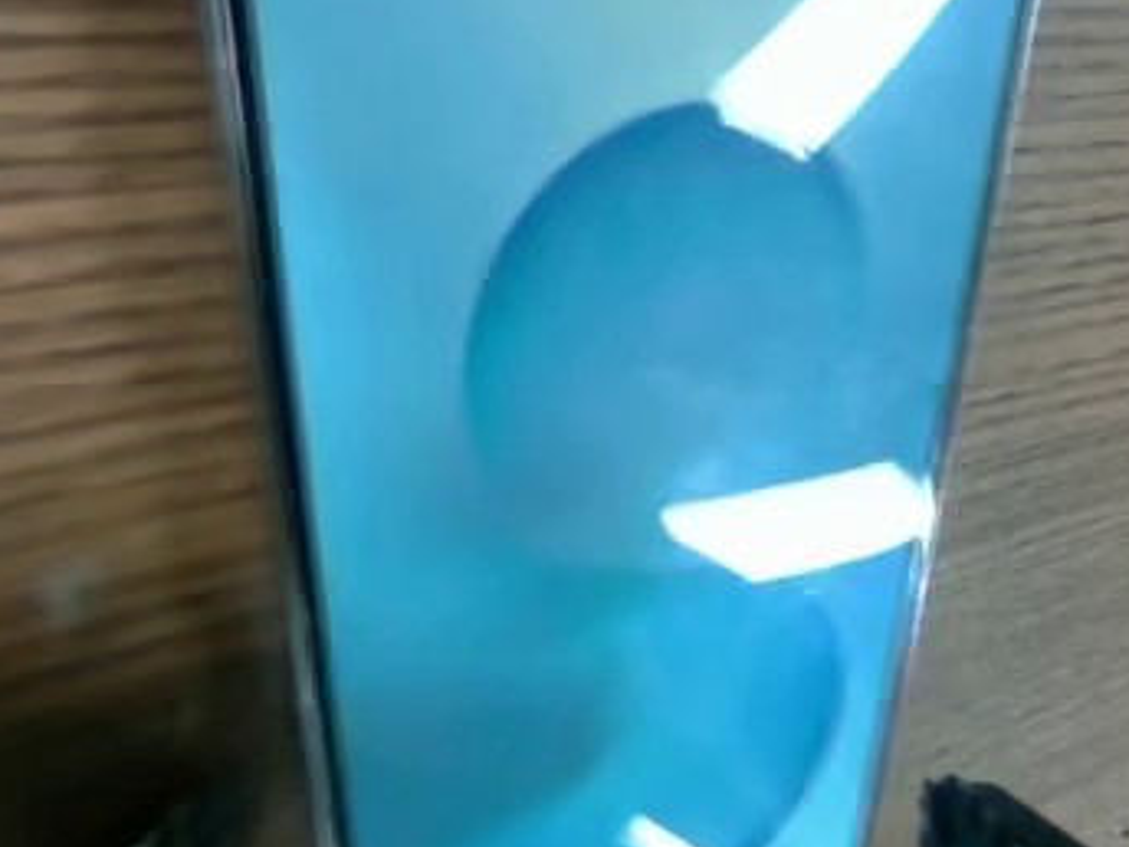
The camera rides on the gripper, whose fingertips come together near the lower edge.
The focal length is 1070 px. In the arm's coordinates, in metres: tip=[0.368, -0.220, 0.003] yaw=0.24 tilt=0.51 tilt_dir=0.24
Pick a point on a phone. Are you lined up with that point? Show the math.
Phone: at (618, 83)
Where the gripper would land: (530, 754)
Error right in the image ≈ 0.008 m
Error up in the image ≈ 0.062 m
Image right, in the arm's axes = (cos(yaw), sin(yaw)) = (cos(0.24), sin(0.24)) = (0.971, 0.238)
Image up, in the arm's axes = (-sin(yaw), cos(yaw)) = (-0.238, 0.971)
Move = error right × image right + error up × image up = 0.008 × (0.971, 0.238) + 0.062 × (-0.238, 0.971) = (-0.007, 0.062) m
Goal = tip + move = (0.368, -0.220) + (-0.007, 0.062) = (0.361, -0.158) m
Distance to move = √((-0.007)² + 0.062²) = 0.062 m
Lined up (within 0.02 m)? 0.062 ≥ 0.02, so no
